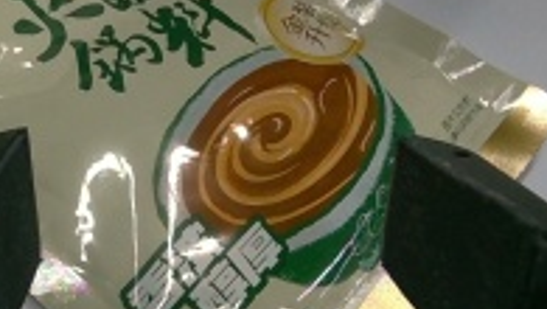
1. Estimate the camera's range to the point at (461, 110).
Approximately 16.7 cm.
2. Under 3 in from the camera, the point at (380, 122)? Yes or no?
No.
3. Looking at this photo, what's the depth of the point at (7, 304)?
Approximately 8.4 cm.
